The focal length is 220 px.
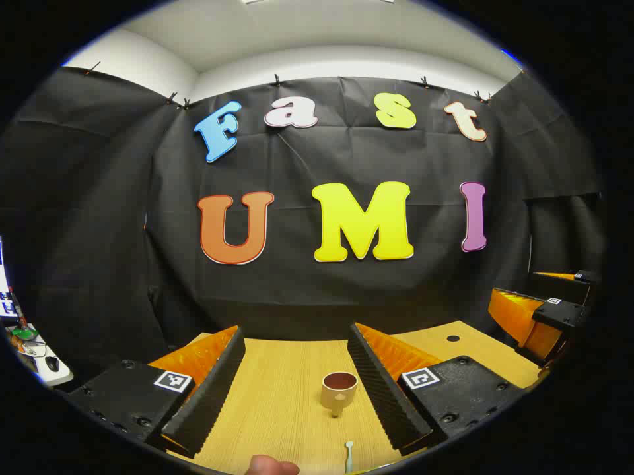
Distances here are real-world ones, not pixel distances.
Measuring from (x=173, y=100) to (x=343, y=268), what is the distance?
1314 millimetres

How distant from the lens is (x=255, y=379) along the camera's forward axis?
0.391 metres

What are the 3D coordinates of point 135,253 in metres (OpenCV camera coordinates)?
(-0.656, 0.066, 0.544)

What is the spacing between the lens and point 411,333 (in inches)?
24.81

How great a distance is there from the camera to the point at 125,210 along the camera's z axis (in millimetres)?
516

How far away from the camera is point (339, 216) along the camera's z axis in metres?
0.692

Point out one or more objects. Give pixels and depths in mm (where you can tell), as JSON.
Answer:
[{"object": "wooden desktop", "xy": [281, 409]}, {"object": "cup", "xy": [339, 390], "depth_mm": 287}, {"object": "toothbrush", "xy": [349, 460]}]

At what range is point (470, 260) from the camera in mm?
659

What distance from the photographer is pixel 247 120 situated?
2.455 feet

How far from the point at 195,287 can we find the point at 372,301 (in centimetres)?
62.0

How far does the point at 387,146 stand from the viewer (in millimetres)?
726

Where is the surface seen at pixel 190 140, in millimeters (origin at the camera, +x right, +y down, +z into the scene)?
(-574, -520, 740)

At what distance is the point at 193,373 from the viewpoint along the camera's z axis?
0.219 ft

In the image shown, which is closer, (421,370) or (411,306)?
(421,370)

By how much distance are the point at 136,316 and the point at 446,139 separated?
58.52 inches

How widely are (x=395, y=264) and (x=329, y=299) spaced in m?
0.256
